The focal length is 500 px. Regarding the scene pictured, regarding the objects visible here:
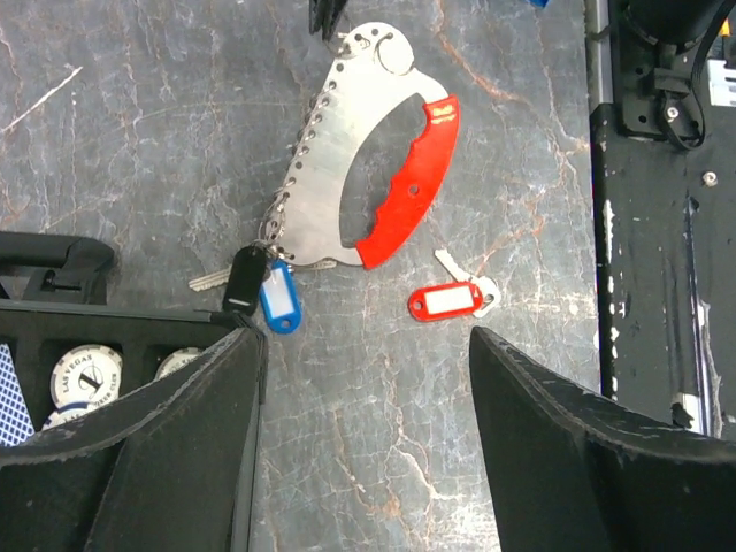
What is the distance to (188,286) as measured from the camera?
31.9 centimetres

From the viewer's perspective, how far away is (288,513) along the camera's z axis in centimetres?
29.4

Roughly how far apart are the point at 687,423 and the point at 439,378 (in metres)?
0.165

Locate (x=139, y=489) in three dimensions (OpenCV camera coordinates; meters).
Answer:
(-0.034, 0.032, 0.073)

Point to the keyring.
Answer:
(327, 161)

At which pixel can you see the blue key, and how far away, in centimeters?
(278,297), 27.7 centimeters

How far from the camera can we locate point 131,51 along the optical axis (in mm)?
352

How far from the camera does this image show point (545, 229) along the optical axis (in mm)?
345

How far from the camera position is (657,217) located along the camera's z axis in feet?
1.154

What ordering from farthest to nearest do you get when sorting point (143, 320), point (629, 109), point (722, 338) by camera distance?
1. point (629, 109)
2. point (722, 338)
3. point (143, 320)

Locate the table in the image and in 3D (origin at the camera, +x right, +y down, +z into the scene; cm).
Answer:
(102,115), at (-18.2, -11.0, 34.0)

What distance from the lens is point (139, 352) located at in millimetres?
254

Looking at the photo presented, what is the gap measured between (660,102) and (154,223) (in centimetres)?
36.9

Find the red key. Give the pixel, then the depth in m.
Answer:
(449, 299), 0.324 m

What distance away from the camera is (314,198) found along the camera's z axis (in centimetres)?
30.6

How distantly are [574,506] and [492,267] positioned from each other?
0.270 m

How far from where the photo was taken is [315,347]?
1.038 ft

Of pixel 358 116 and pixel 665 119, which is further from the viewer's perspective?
pixel 665 119

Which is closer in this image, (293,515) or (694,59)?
(293,515)

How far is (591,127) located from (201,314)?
1.014ft

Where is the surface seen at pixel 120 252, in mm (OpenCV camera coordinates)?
(-161, -15, 321)
